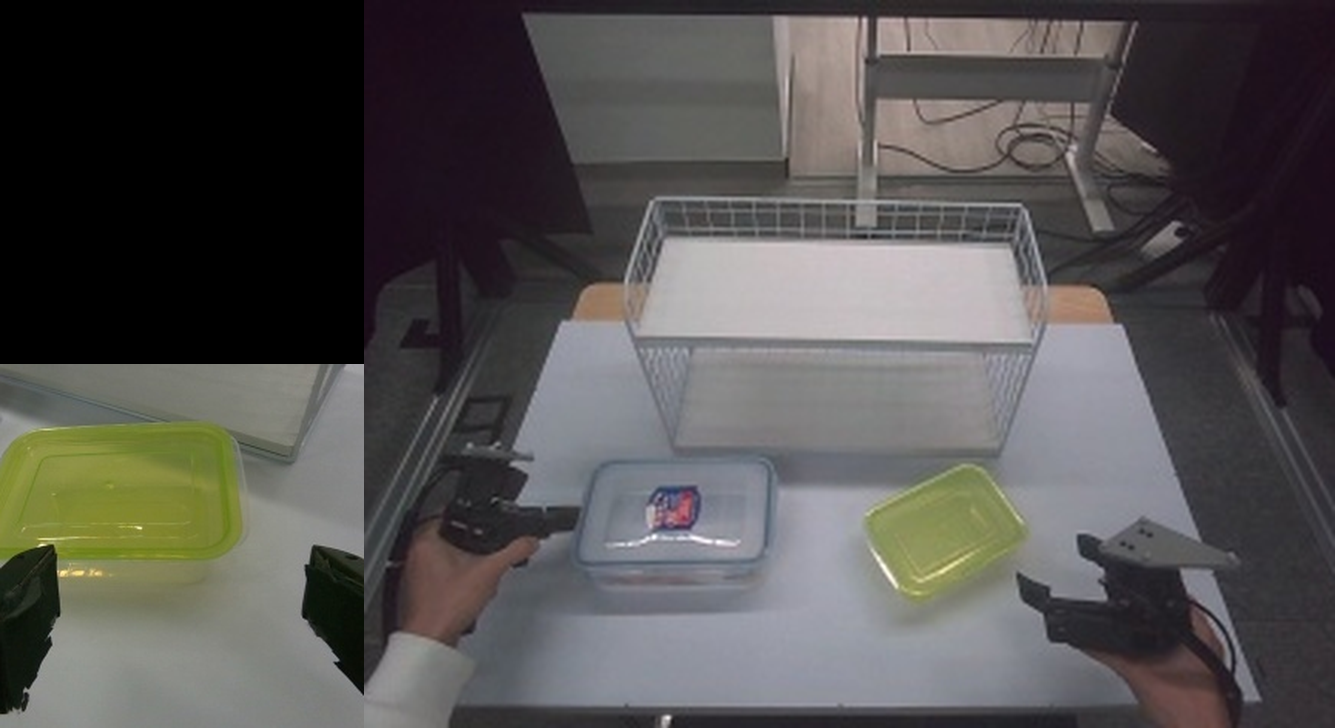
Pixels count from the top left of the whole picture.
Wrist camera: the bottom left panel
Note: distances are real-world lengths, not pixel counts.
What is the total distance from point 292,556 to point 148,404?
192 millimetres

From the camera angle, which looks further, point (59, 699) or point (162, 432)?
point (162, 432)

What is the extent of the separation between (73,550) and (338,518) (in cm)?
18.1

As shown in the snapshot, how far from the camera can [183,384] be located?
1.066 ft

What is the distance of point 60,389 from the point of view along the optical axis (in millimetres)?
340

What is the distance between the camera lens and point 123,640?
0.632 feet

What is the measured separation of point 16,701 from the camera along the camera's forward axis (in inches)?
2.67

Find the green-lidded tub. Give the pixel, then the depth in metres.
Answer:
[110, 500], 0.197 metres

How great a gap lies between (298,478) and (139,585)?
149 mm

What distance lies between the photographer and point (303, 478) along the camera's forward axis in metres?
0.266

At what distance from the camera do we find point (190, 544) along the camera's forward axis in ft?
0.569

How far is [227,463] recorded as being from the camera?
206 mm

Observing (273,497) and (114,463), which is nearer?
(114,463)

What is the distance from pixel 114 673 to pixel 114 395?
260 mm

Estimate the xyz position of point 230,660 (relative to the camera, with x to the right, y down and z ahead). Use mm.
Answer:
(26, 63, 186)

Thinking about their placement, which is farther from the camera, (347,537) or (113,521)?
(347,537)

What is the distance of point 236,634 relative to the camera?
0.195 metres

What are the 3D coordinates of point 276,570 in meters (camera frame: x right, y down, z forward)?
(0.060, 0.015, 0.219)
